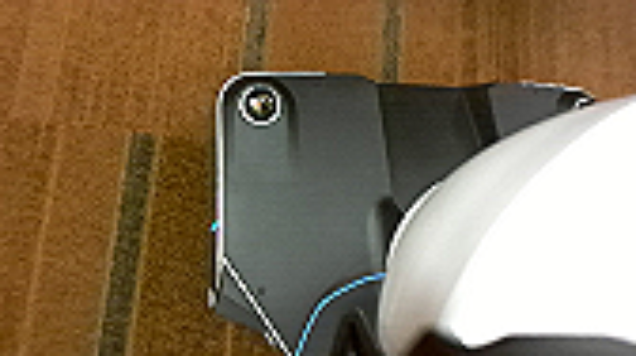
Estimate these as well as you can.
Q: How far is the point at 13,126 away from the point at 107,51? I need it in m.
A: Just about 0.219 m.
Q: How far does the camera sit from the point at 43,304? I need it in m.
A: About 0.608 m.
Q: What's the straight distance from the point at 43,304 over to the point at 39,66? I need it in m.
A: Straight line: 0.441 m.
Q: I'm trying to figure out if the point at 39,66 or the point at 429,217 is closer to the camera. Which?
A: Closer: the point at 429,217
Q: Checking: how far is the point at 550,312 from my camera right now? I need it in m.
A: I'd estimate 0.094 m.
